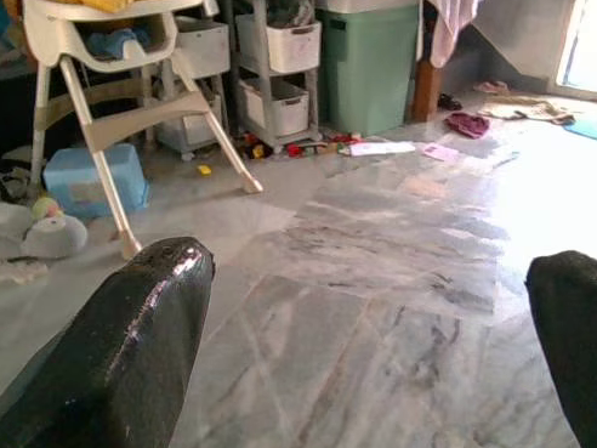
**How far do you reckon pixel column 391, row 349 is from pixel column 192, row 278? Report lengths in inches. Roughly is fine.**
The distance from pixel column 391, row 349 to pixel column 192, row 278 is 44 in.

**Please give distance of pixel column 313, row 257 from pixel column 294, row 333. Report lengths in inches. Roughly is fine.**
From pixel column 313, row 257 to pixel column 294, row 333 it is 12 in.

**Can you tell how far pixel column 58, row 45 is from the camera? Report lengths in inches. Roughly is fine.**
The distance between the lens and pixel column 58, row 45 is 53 in.

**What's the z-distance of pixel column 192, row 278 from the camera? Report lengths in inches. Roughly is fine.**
Pixel column 192, row 278 appears at a camera distance of 4 in.

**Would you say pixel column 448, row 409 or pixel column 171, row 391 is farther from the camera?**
In terms of distance to the camera, between pixel column 448, row 409 and pixel column 171, row 391 the larger belongs to pixel column 448, row 409.

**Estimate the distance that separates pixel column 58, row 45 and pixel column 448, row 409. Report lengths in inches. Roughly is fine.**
Straight-line distance, pixel column 58, row 45 to pixel column 448, row 409: 52 in.

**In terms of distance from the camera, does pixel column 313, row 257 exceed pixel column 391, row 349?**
yes

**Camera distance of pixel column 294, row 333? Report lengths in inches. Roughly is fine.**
Pixel column 294, row 333 lies at roughly 47 in from the camera.

